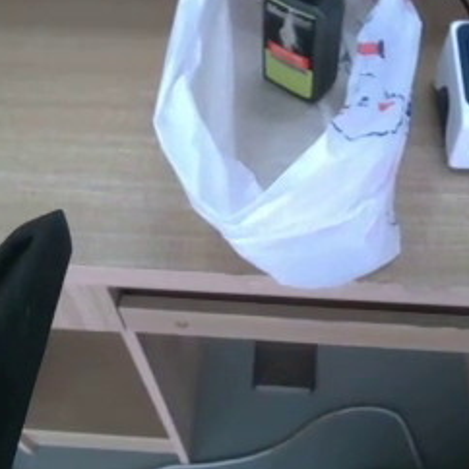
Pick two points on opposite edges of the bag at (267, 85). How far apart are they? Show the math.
Real size ≈ 17.9 cm
Edge pixels: (161, 75), (412, 100)
Size in the image = sqrt((412 - 161)^2 + (100 - 75)^2) = 252 px
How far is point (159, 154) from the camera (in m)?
0.544
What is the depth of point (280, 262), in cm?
43.3
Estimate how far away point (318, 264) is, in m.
0.436
